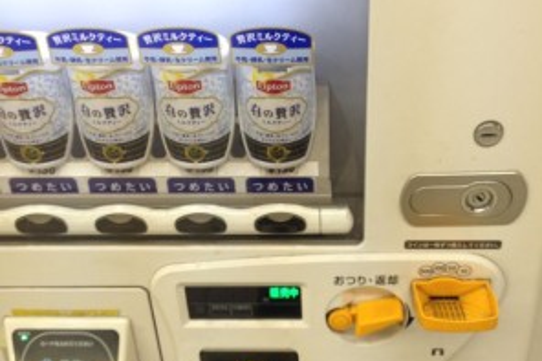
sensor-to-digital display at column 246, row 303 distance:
100 centimetres
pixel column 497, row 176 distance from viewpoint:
92 centimetres
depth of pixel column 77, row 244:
98 centimetres
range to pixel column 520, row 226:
95 centimetres
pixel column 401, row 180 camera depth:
93 centimetres
